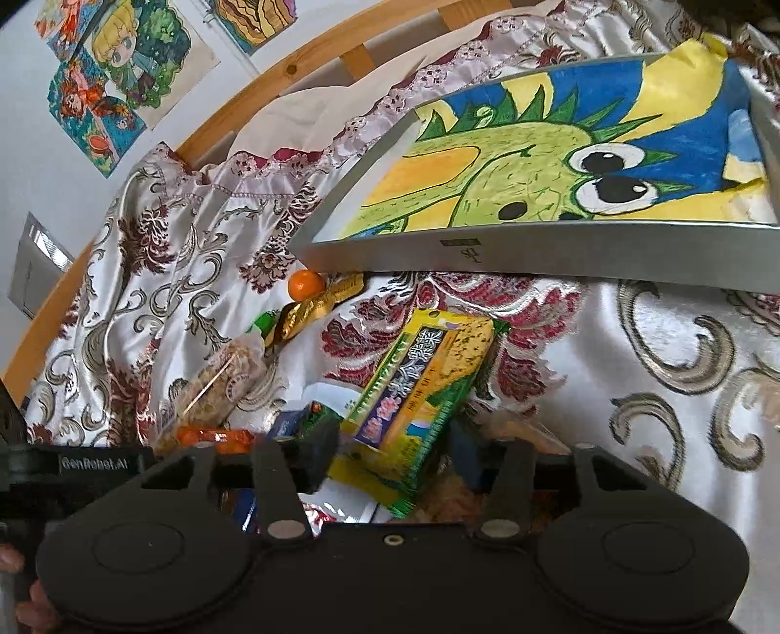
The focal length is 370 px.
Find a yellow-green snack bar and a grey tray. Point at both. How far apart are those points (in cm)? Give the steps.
Yellow-green snack bar: pixel (419, 390), depth: about 17.1 cm
Grey tray: pixel (536, 249), depth: about 15.6 cm
Offset across the image: about 8.5 cm
Depth offset = 17.1 - 15.6 = 1.5 cm
Total distance = sqrt(offset across the image^2 + depth offset^2) = sqrt(8.5^2 + 1.5^2) = 8.6 cm
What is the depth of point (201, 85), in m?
0.557
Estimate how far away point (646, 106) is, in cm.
19.8
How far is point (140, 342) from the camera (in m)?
0.411
